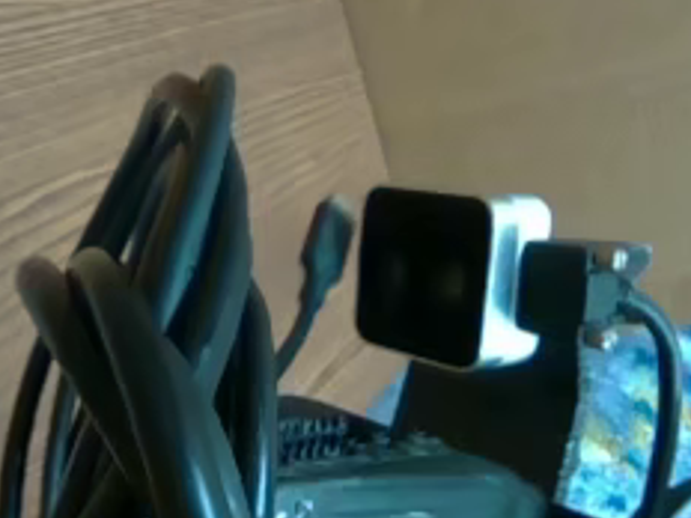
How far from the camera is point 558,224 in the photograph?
0.846 meters

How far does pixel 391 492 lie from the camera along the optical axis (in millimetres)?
175

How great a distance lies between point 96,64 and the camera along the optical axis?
1.841 ft

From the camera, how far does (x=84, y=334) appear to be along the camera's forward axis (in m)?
0.087

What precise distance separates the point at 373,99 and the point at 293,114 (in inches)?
5.66

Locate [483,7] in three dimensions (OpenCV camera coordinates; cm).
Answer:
(11.2, -20.7, 81.1)

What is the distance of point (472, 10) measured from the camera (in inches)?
32.10

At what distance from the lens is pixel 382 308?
24.5 centimetres

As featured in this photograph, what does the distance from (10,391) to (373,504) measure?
34.5 centimetres

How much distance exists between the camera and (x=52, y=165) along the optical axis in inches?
20.39

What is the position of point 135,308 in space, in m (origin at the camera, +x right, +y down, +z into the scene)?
(-0.019, 0.004, 0.084)

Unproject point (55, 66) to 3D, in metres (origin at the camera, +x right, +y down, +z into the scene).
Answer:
(-0.164, -0.108, 0.530)

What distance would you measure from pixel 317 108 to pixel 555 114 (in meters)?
0.198

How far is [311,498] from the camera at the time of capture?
6.63 inches

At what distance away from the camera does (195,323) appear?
91 millimetres
